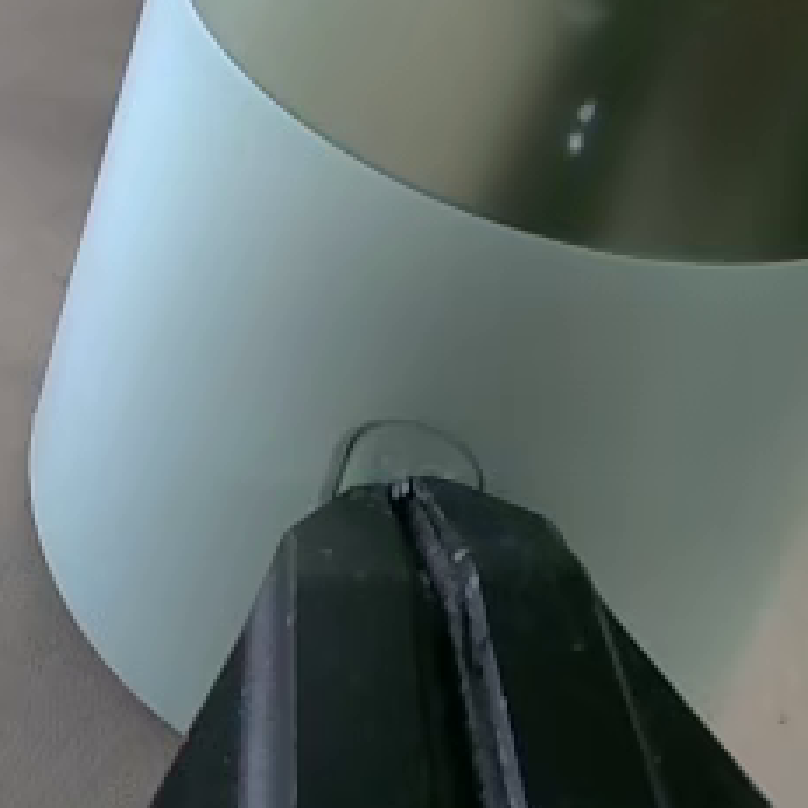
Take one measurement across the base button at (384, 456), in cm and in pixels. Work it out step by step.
Physical size ~ 1.0 cm
Edges: (335, 460), (471, 451)
Size in pixels = sqrt((471 - 335)**2 + (460 - 451)**2) = 136 px
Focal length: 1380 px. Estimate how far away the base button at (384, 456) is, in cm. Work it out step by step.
Distance from the camera = focal length * physical size / size in pixels = 1380 * 1.0 / 136 = 10.1 cm
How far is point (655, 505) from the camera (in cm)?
10.8
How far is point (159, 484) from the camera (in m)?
0.114
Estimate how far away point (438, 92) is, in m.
0.090
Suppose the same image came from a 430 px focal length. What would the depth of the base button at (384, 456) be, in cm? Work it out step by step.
Distance from the camera = focal length * physical size / size in pixels = 430 * 1.0 / 136 = 3.2 cm
